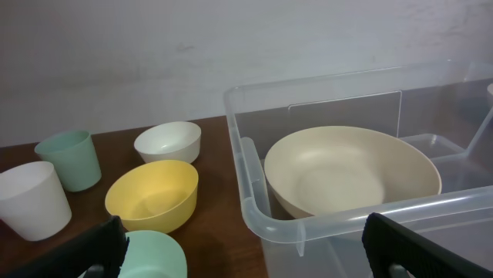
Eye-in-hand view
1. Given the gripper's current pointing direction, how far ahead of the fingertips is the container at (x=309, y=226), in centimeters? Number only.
4.7
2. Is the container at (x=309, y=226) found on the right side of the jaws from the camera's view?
yes
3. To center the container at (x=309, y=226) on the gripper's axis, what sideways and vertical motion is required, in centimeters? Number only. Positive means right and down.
4.0, 4.6
